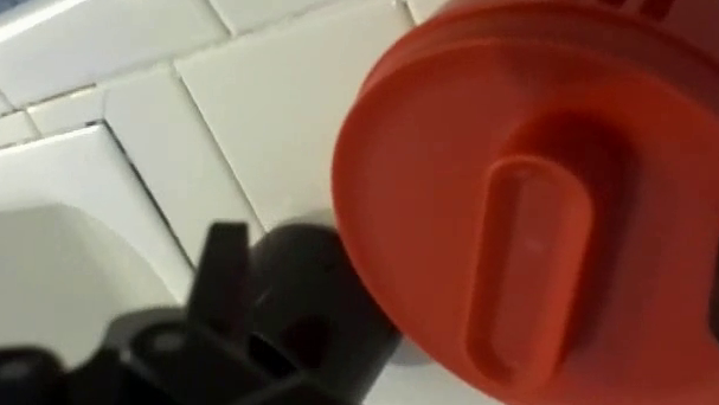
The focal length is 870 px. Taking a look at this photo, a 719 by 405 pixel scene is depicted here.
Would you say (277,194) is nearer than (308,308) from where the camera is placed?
No

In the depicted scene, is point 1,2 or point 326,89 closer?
point 326,89

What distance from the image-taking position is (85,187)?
0.418 meters

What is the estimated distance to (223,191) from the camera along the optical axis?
37.1 centimetres

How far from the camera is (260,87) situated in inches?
12.74

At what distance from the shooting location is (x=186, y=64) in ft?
1.104

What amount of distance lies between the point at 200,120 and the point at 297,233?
62mm

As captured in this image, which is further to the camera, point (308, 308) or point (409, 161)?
point (308, 308)

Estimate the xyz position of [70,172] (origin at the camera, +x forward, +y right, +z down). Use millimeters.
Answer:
(417, -141, -15)

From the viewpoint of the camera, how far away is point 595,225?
19.7 cm

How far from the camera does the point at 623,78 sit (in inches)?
7.39

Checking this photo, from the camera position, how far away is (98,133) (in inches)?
15.24

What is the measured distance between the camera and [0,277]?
2.415 ft

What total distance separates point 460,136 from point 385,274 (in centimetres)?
5.9

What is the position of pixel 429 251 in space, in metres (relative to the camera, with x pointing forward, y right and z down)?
(0.246, 0.019, 0.014)

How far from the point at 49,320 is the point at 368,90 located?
2.066ft

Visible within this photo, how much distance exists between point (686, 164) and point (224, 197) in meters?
0.223

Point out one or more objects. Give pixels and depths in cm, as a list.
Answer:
- black cup [320,307]: 32.2 cm
- raised oblong handle [531,271]: 21.1 cm
- sink [23,283]: 75.3 cm
